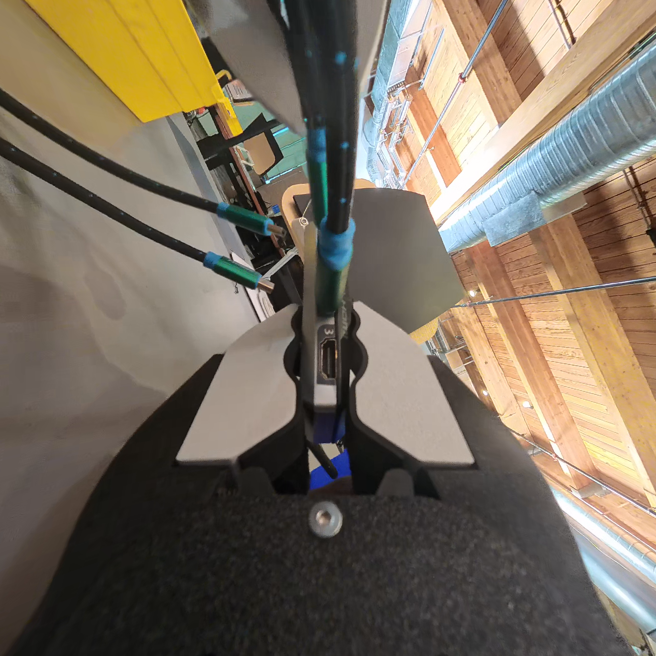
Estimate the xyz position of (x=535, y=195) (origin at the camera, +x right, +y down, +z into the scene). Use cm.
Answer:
(154.4, -98.6, 204.4)

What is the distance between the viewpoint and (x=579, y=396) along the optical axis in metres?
3.737

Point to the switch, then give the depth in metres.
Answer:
[325, 394], 0.088 metres

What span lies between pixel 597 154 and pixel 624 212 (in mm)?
1220

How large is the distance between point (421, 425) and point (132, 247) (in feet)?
0.712

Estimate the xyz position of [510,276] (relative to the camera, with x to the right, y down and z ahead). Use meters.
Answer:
(2.639, -0.742, 3.970)

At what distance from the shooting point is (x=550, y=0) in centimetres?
214.3

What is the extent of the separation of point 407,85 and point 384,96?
0.324 meters

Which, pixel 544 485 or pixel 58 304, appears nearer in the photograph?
pixel 544 485

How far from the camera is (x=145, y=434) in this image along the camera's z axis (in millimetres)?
68

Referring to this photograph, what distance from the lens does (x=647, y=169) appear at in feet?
6.813

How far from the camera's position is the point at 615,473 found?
3688mm

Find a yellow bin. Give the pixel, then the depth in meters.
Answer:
[124, 53], 0.247 meters

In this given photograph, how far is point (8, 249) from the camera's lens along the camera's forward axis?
0.107 meters

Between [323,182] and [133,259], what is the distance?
17.7 centimetres

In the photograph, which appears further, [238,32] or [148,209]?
[148,209]

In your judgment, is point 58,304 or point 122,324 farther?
point 122,324

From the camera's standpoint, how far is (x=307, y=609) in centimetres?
4.0

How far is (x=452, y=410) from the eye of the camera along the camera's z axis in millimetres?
74

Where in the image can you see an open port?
(328,358)
